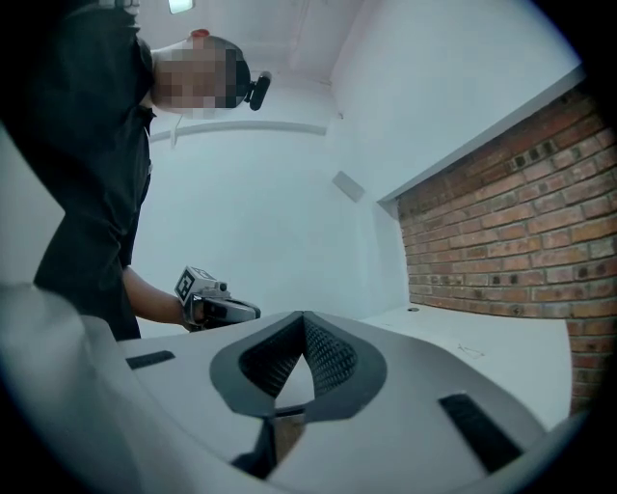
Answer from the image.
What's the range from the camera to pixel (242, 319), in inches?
8.5
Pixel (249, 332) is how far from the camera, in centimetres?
7.4
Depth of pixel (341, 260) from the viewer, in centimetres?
89.1
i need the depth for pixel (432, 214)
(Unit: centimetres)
62.6
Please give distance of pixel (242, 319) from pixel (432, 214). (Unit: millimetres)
922
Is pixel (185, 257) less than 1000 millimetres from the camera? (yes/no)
yes
